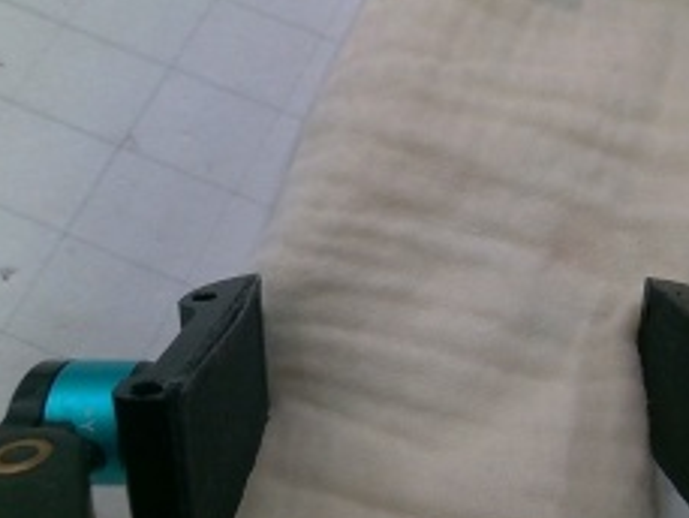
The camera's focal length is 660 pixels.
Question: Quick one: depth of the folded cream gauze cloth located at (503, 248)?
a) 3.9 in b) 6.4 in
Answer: a

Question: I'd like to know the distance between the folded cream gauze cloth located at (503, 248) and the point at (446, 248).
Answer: 0.4 in

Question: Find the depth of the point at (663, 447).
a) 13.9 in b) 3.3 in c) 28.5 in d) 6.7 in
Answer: b

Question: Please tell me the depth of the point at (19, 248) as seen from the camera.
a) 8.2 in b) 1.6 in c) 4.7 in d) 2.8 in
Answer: c

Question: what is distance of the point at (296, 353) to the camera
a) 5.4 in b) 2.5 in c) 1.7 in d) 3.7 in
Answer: d

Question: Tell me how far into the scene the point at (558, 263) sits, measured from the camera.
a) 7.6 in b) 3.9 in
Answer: b

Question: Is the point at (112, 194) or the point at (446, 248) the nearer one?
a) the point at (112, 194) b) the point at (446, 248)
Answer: b

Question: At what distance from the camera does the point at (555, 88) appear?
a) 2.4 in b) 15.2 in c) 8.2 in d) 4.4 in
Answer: d

